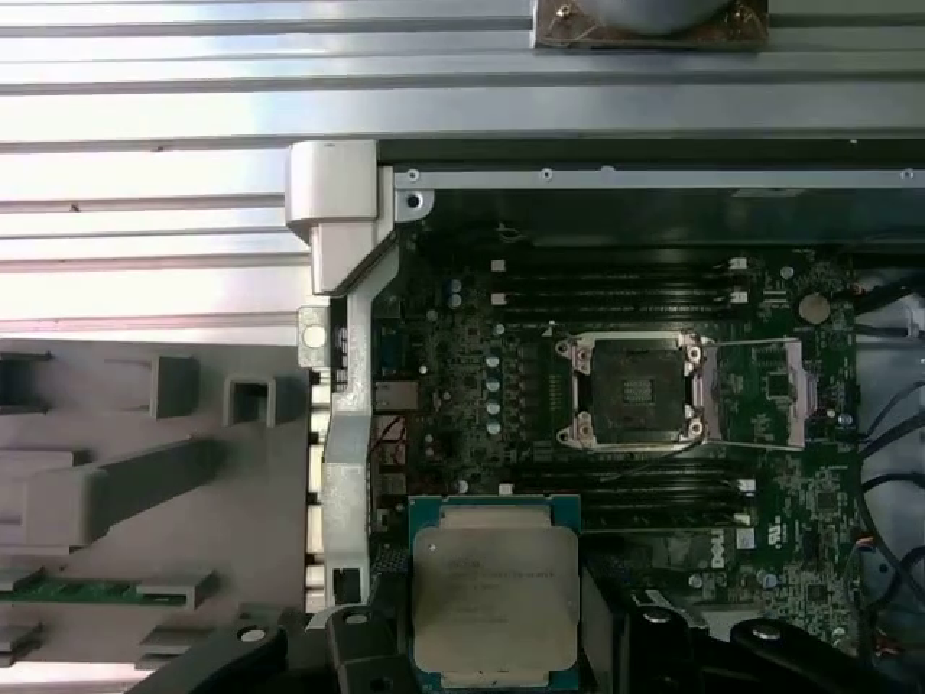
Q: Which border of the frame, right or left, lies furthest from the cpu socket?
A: left
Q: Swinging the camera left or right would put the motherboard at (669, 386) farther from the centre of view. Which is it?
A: left
